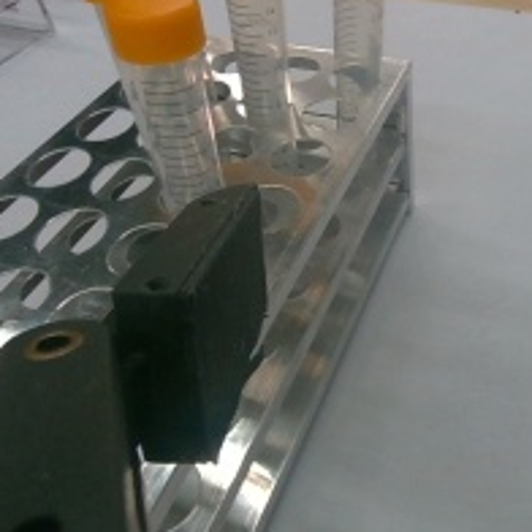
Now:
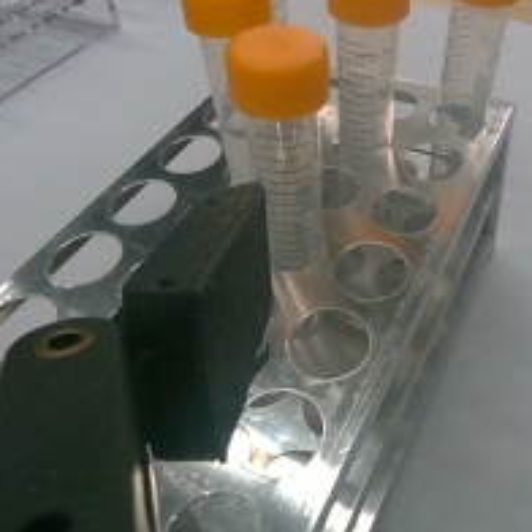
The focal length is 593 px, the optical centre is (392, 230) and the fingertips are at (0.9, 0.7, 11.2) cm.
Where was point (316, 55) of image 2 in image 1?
[185, 4]
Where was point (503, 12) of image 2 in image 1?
out of view
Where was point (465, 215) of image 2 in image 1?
[359, 160]
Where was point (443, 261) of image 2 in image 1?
[337, 198]
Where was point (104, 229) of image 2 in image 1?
[22, 192]
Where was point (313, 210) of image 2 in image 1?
[206, 155]
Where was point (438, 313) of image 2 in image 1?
[342, 256]
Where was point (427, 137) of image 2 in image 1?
[328, 96]
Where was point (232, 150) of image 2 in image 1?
[137, 114]
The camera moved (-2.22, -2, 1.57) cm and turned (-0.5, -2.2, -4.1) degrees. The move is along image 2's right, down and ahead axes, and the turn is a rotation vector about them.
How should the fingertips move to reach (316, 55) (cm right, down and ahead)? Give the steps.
In image 1: (185, 4)
Lens distortion: small
Without the rotation = (185, 4) rotated by (0.5, 2.2, 4.1) degrees = (226, -12)
Disparity in x = 226 - 316 = -90 px
Pixels from centre = 226 - 392 = -166 px
Depth = (focal length * move right - pixels from centre * move ahead) / disparity = (593 * (-2.22) - (-166) * 1.57) / (-90) = (-1316.46 - (-260.62)) / (-90) = -1055.84 / (-90) = 11.7 cm
Right of the camera = (x - centre x) * depth / focal length = (316 - 392) * 11.7 / 593 = -1.5 cm
Down from the camera = (y - centre y) * depth / focal length = (55 - 230) * 11.7 / 593 = -3.5 cm
Offset = (right, down, depth) - fingertips = (-1.5, -3.5, 11.7) - (0.9, 0.7, 11.2) = (-2.4, -4.2, 0.5) cm
Between the fingers? no
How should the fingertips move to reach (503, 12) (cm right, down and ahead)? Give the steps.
In image 1: out of view, so can't triangulate
Estimated depth ~ 16.1 cm
Right of the camera = (x - centre x) * depth / focal length = (503 - 392) * 16.1 / 593 = 3.0 cm
Down from the camera = (y - centre y) * depth / focal length = (12 - 230) * 16.1 / 593 = -5.9 cm
Offset = (right, down, depth) - fingertips = (3.0, -5.9, 16.1) - (0.9, 0.7, 11.2) = (2.1, -6.6, 4.9) cm
Between the fingers? no
